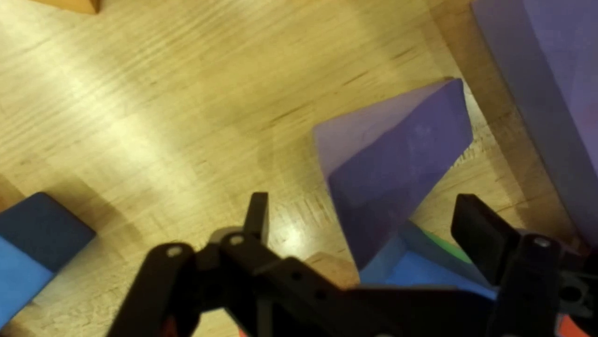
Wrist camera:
Query: How much further from the lens than the spot at <515, 312> is the spot at <545, 100>?
Result: By about 6.9cm.
Query: If you stretched a string from the spot at <363, 88> straight to the spot at <402, 237>, how long would it be?
Result: Somewhere around 7.5cm.
Query: So how far is the spot at <545, 100> from the spot at <515, 312>?
Result: The distance is about 10.8cm.
Query: Determine whether the spot at <363, 88> or the spot at <521, 250> is closer to the camera.
Result: That's the spot at <521, 250>.
